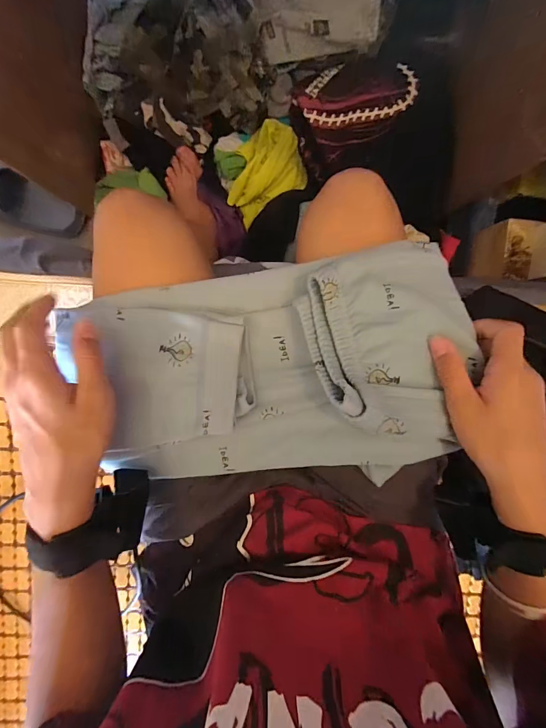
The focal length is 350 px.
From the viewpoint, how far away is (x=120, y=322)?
0.320 meters

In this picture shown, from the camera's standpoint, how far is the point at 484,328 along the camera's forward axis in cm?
32.3

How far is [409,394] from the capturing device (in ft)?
1.004

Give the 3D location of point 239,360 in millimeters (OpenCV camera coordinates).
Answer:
(-31, -3, 327)

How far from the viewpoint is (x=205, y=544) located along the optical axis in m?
0.352

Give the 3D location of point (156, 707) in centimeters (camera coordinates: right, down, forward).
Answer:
(-8.3, 24.4, 24.7)

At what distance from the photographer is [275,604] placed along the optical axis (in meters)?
0.279

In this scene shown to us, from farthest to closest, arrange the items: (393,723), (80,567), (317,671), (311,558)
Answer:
(311,558) → (80,567) → (317,671) → (393,723)

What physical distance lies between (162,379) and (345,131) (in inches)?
26.20

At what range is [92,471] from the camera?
27.6cm

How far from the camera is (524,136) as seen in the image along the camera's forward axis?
673mm

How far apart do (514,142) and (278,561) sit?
85.3cm

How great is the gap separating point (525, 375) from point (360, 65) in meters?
0.725

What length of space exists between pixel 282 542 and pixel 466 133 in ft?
2.811

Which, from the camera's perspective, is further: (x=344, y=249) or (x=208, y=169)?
(x=208, y=169)

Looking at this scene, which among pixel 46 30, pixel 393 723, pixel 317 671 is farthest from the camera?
pixel 46 30

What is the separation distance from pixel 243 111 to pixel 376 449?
2.338 ft

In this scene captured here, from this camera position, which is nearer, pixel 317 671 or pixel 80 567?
pixel 317 671

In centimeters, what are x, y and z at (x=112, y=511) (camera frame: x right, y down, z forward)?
(-13.7, 12.6, 29.7)

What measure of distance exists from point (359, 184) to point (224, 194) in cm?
53.3

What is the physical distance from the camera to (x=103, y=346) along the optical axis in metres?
0.316

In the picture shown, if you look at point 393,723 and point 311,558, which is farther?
point 311,558

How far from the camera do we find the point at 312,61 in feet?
2.372
